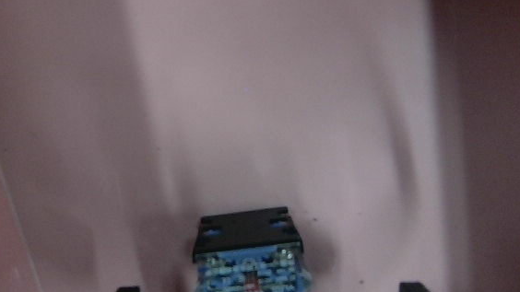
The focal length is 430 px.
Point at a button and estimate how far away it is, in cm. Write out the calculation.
Pixel: (251, 282)
Endpoints: (195, 290), (309, 275)
Size in the image = √((309 − 195)² + (290 − 275)²) = 115 px
Actual size ≈ 3.6 cm
Distance from the camera = focal length × actual size / size in the image = 430 × 3.6 / 115 = 13.5 cm
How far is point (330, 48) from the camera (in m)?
0.14
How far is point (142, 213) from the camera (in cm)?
15.6
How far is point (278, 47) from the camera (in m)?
0.14
